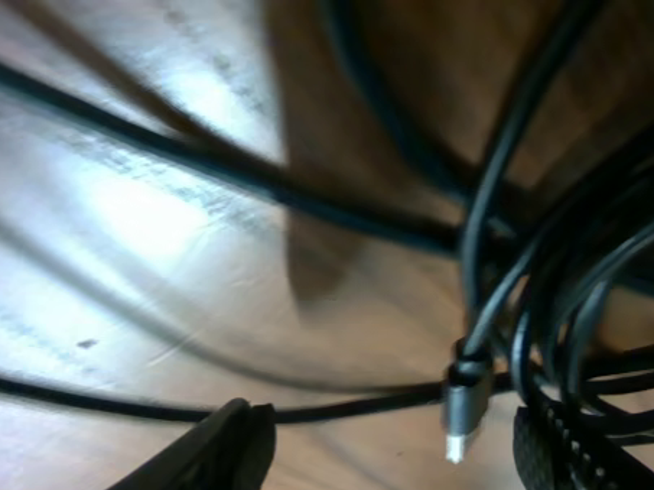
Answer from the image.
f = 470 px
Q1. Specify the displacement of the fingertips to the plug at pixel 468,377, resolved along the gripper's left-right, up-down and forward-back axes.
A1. 17 mm right, 5 mm up, 10 mm forward

